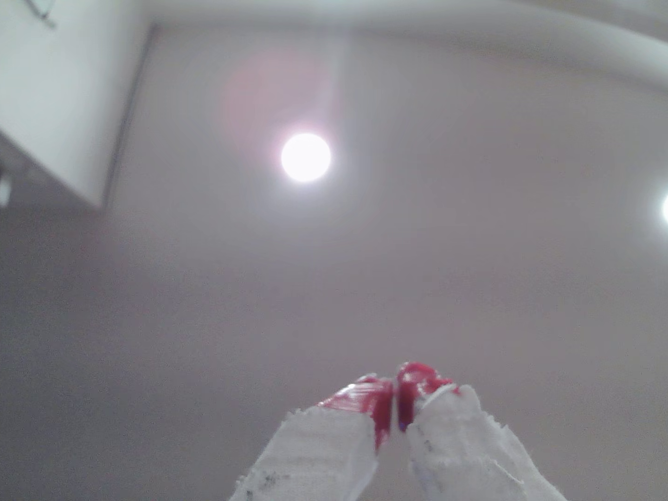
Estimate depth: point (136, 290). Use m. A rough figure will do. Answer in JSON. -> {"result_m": 1.54}
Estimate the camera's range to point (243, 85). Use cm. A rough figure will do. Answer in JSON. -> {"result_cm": 166}
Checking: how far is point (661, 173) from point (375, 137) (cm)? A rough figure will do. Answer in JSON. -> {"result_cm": 94}
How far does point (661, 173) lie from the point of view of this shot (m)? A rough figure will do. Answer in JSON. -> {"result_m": 1.57}
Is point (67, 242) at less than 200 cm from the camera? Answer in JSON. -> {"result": true}
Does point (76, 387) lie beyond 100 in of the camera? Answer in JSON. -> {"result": false}
